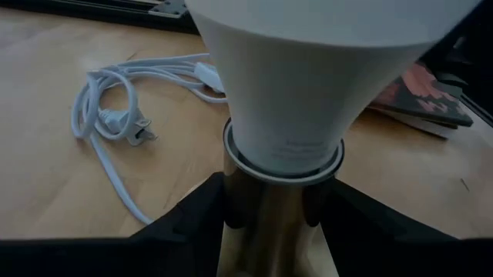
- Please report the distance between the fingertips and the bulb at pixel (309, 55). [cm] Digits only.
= 7.5
